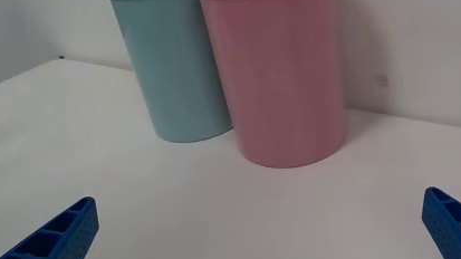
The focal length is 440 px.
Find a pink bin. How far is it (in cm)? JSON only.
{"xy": [276, 47], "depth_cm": 47.3}
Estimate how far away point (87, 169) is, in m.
0.61
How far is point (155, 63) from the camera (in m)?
0.58
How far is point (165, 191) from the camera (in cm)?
53.3
